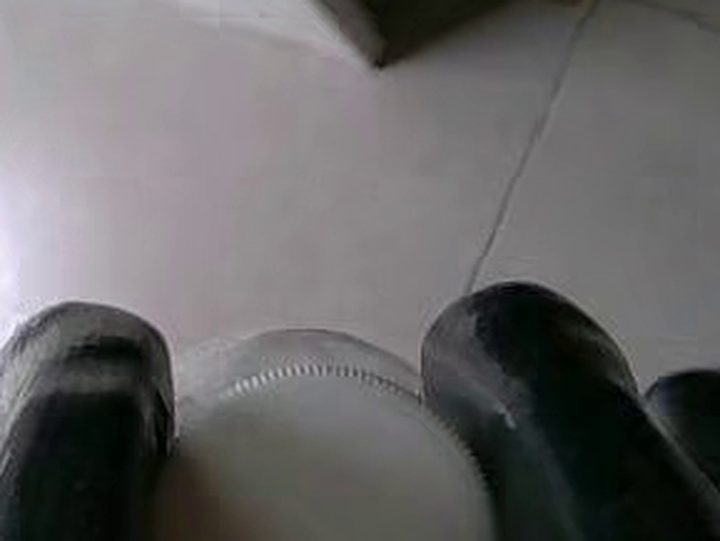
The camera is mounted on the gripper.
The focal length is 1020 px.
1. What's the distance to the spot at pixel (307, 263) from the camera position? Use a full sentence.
The spot at pixel (307, 263) is at a depth of 0.656 meters.
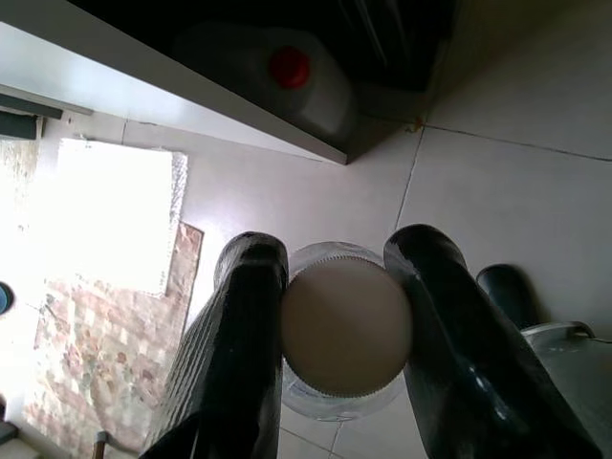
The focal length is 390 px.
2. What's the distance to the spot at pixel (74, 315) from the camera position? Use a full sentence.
The spot at pixel (74, 315) is at a depth of 0.916 meters.
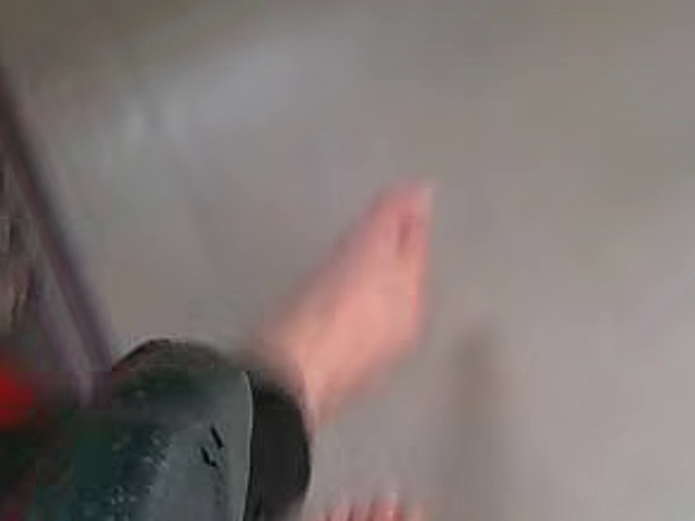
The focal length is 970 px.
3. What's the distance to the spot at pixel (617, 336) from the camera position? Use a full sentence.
The spot at pixel (617, 336) is at a depth of 0.696 meters.
